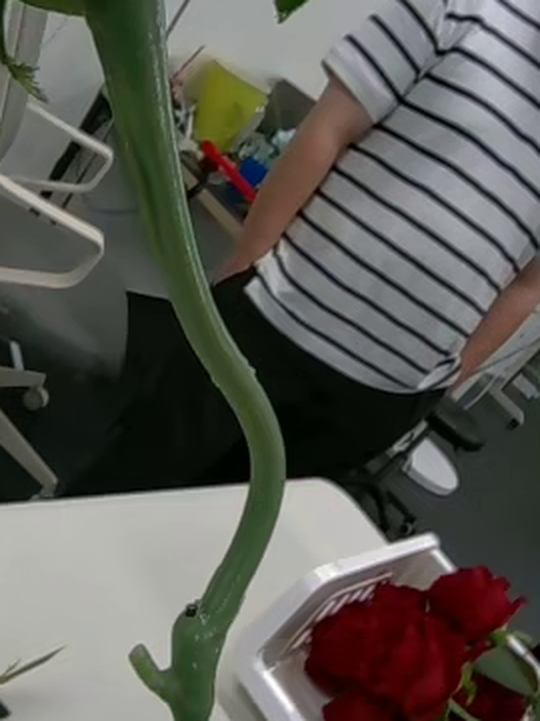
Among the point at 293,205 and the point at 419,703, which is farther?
the point at 293,205

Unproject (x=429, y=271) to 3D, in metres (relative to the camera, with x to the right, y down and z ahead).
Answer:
(0.224, -0.126, 1.149)

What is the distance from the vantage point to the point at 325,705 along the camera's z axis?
65.4cm

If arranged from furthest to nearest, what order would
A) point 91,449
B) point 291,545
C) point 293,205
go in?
point 91,449, point 293,205, point 291,545

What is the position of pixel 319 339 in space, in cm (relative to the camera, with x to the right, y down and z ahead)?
(7.2, -3.1, 119.9)

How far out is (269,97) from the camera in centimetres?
260.1

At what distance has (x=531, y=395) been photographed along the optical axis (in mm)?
5048

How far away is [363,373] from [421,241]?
0.22 metres

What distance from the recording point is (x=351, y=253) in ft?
3.77

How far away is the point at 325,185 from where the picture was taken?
1184 millimetres

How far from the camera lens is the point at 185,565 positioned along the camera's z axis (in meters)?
0.72

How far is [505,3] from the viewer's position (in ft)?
3.58

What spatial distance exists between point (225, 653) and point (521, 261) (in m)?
0.80

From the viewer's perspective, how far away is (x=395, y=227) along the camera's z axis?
1134 mm

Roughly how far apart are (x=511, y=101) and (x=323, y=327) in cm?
39.8

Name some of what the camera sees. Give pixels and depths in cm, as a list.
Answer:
- person (459,201): 112.5 cm

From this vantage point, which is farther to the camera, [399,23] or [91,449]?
[91,449]

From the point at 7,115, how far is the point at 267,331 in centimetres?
63.7
